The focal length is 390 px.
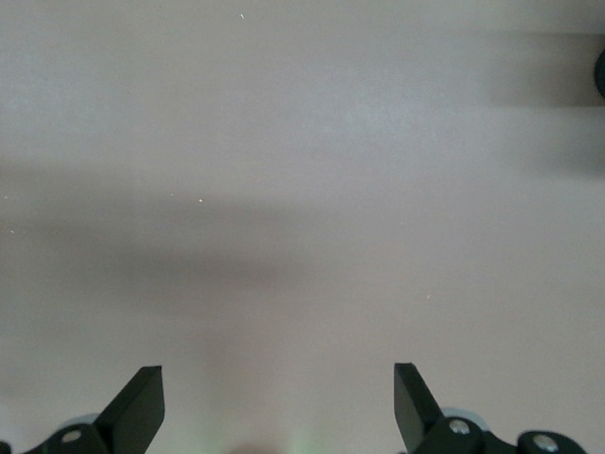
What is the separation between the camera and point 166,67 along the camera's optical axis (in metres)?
0.576

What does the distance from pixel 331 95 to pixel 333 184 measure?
131 millimetres

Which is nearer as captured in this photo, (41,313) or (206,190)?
(206,190)

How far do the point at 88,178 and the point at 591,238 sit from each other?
791mm

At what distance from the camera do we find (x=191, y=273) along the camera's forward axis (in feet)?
2.087

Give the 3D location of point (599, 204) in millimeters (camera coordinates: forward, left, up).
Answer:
(592, -456, 35)

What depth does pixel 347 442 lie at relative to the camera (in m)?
0.687

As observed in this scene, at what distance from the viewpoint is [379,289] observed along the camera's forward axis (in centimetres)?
63.0

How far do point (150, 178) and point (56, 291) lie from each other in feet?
0.838

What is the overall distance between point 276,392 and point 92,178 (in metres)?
0.462

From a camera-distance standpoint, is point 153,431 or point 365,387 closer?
point 153,431

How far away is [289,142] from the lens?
1.940ft

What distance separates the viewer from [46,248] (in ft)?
2.089

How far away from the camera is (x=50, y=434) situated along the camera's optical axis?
70.4 centimetres

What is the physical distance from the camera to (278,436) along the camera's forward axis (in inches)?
27.13

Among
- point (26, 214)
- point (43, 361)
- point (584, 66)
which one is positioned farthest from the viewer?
point (43, 361)

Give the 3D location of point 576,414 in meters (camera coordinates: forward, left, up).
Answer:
(0.661, -0.469, -0.322)

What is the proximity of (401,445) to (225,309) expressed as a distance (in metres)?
0.394

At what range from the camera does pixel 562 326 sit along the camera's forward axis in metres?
0.632

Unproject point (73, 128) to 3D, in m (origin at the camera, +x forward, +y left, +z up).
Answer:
(0.597, 0.350, 0.151)

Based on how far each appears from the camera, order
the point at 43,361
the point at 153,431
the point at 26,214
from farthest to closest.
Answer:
the point at 43,361 → the point at 26,214 → the point at 153,431

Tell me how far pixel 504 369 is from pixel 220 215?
53.4 cm

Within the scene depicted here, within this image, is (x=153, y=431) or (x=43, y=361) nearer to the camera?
(x=153, y=431)
